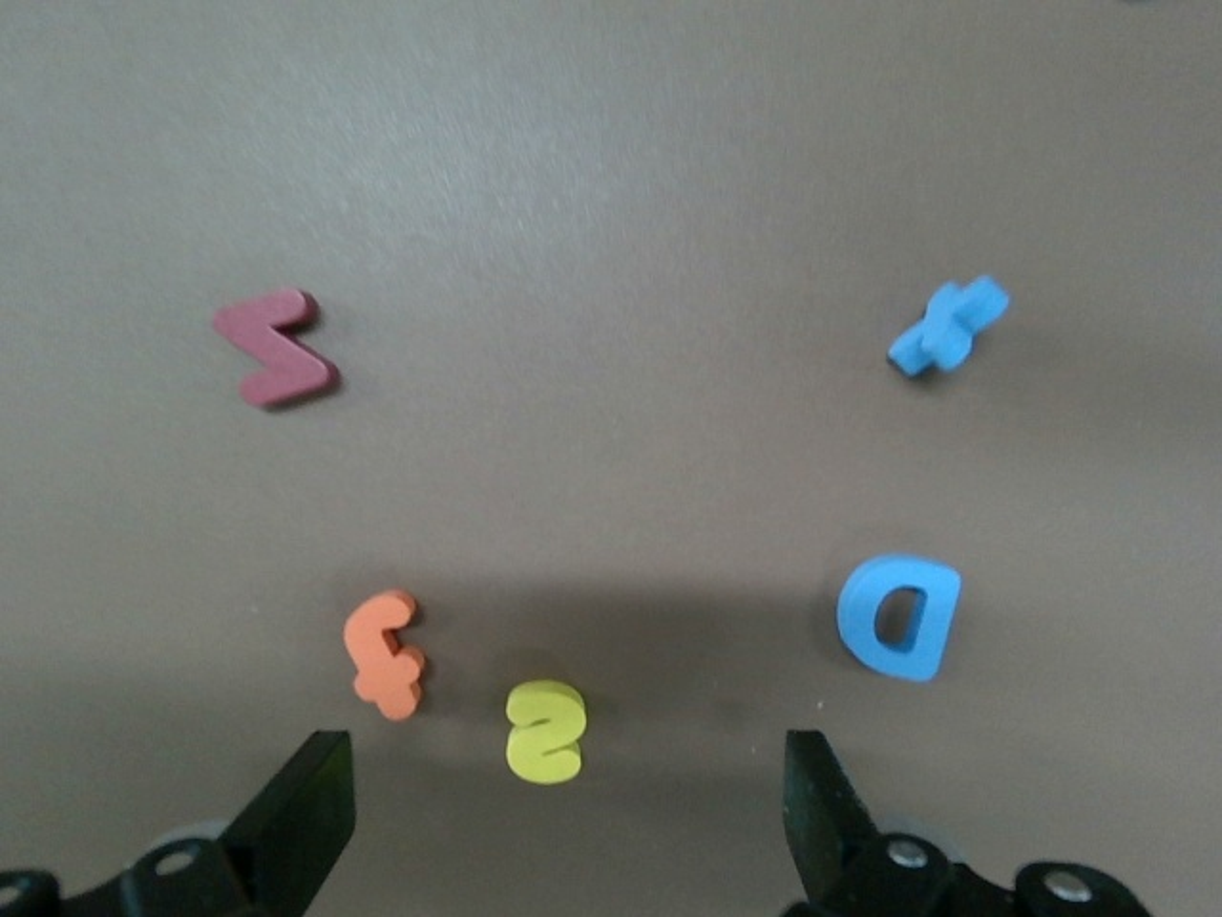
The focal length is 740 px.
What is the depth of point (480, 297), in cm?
18.4
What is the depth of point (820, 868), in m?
0.121
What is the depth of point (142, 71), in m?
0.174
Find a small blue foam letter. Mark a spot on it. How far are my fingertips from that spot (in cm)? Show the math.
Where the fingertips would meet: pixel (570, 746), depth ≈ 16.4 cm
Small blue foam letter: pixel (913, 660), depth ≈ 19.3 cm
Ahead = object depth - fingertip depth = 19.3 - 16.4 = 2.9 cm
Right of the fingertips ≈ 8.8 cm
Down from the fingertips ≈ -1.2 cm
Total distance = √(ahead² + right² + down²) = √(2.9² + 8.8² + (-1.2)²) = 9.3 cm
